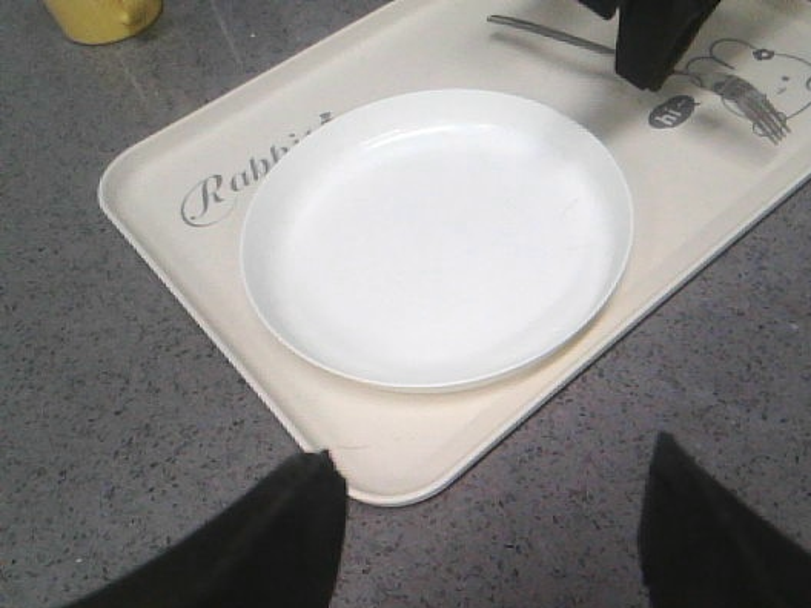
Prompt: Sorting detections by x descending, would the tray near (x=704, y=177) come after or before an object sitting exactly at the image centre?
Response: before

Prompt: After flipping this image so top swaps with bottom, is the tray near (x=704, y=177) on the left or right?
Response: right

